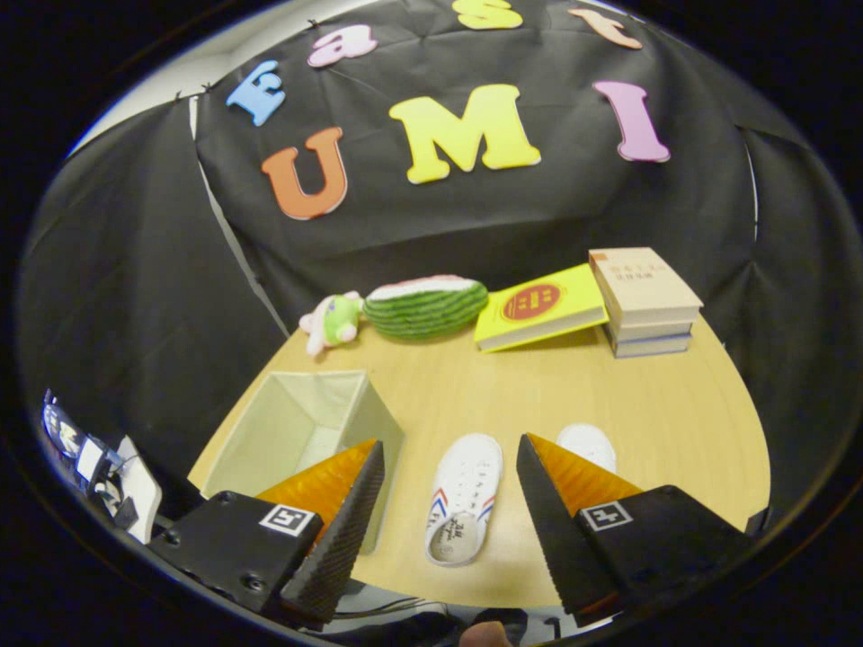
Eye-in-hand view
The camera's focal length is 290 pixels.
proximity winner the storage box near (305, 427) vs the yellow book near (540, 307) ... storage box
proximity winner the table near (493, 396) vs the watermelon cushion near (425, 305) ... table
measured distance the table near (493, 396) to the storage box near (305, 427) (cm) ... 35.9
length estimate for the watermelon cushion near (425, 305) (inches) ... 11.7
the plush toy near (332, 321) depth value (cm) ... 71.2
